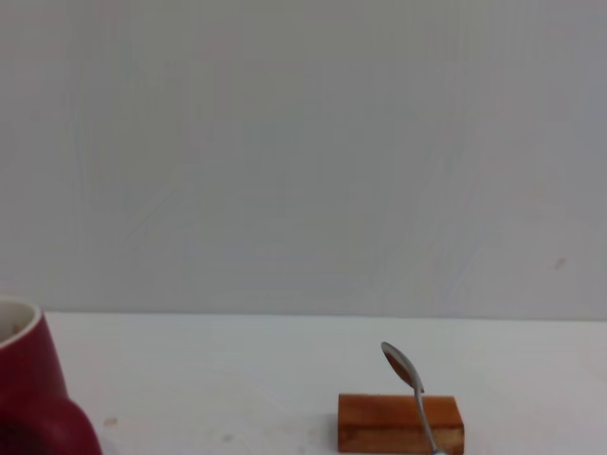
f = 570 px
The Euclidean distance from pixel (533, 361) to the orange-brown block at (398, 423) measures 14.2 cm.
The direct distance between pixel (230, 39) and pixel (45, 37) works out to 13.1 cm.
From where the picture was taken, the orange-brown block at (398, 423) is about 27.8 cm away.
